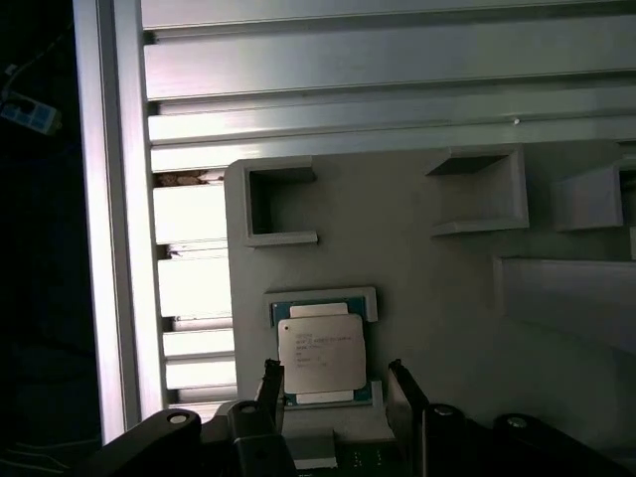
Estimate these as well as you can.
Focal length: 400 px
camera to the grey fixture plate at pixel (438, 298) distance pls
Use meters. Approximately 0.210 meters.
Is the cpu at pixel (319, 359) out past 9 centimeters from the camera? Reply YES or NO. YES.
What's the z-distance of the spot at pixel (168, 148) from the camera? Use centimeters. Depth: 21.7 centimeters.
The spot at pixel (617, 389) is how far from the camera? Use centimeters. Roughly 21.1 centimeters.
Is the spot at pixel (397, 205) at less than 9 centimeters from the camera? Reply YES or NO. NO.
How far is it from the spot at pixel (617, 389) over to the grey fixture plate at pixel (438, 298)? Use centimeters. About 11.0 centimeters.
